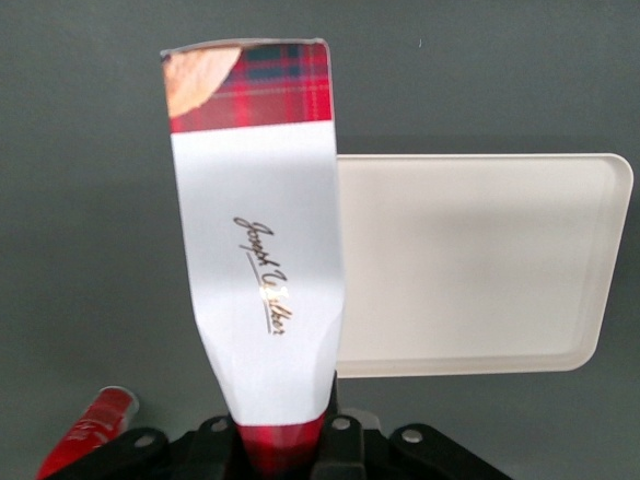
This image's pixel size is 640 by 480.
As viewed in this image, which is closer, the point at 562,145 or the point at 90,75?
the point at 90,75

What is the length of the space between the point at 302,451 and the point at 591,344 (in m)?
0.530

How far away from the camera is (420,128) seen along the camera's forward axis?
1.447 feet

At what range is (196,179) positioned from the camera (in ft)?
0.331

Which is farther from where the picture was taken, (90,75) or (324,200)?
(90,75)

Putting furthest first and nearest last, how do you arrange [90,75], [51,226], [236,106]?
[51,226] → [90,75] → [236,106]

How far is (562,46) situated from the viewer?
42.3 cm

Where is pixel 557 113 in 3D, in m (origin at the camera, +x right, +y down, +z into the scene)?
(0.246, -0.132, 0.441)

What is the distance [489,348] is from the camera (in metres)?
0.519

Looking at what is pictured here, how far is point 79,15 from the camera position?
0.393m

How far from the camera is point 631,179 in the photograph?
455 millimetres

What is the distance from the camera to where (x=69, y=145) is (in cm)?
42.4

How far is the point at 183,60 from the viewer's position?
0.314 ft

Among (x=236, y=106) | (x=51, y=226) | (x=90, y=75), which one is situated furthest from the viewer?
(x=51, y=226)

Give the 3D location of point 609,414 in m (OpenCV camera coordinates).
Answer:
(0.377, 0.228, 0.544)

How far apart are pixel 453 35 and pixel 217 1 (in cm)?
22.8

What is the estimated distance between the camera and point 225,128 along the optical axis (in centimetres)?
9.8

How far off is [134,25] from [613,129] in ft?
1.617

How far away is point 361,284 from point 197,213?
1.295 ft

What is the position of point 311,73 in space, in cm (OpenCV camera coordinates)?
(-0.2, -3.8, 9.8)

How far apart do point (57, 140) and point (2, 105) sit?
0.183ft

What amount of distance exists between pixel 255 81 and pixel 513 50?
0.413 meters

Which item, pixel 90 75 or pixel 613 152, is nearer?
pixel 90 75
